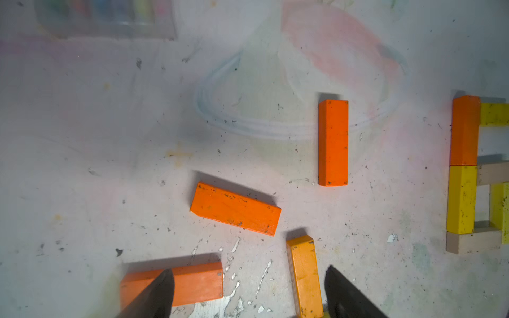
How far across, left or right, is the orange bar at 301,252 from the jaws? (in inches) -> right: 2.2
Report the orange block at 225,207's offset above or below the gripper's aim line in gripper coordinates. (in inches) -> down: 0.9
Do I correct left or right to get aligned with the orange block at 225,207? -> left
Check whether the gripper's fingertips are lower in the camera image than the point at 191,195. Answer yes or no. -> yes
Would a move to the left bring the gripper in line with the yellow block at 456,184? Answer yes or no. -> no
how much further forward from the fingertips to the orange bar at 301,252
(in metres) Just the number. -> 0.073
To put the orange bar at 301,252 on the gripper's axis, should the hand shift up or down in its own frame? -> down
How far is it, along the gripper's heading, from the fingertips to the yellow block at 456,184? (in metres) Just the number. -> 0.148
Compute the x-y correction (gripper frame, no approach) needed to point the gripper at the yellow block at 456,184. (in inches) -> right: 11.3; down: 1.6
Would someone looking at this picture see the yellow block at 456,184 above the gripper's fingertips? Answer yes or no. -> yes
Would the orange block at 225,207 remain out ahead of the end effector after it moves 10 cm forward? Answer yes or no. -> no
